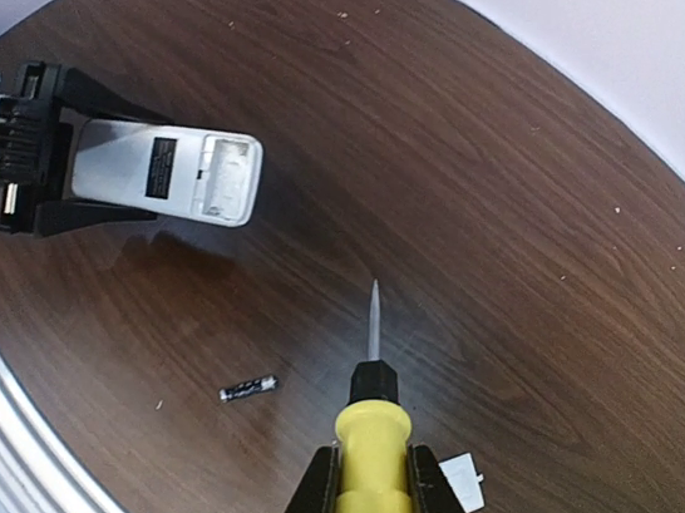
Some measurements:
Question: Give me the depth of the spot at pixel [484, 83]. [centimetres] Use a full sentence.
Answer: The spot at pixel [484, 83] lies at roughly 46.6 cm from the camera.

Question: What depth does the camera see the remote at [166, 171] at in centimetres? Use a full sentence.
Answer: The photo places the remote at [166, 171] at a depth of 23.7 cm.

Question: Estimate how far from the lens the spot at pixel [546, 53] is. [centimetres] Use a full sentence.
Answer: From the lens, the spot at pixel [546, 53] is about 51.4 cm away.

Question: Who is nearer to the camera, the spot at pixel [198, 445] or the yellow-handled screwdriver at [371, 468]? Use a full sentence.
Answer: From the camera's viewpoint, the closer of the spot at pixel [198, 445] and the yellow-handled screwdriver at [371, 468] is the yellow-handled screwdriver at [371, 468].

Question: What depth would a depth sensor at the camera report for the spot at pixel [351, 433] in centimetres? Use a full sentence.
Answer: The spot at pixel [351, 433] lies at roughly 9.3 cm from the camera.

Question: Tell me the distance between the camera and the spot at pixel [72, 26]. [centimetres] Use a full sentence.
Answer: The camera sees the spot at pixel [72, 26] at a depth of 42.6 cm.

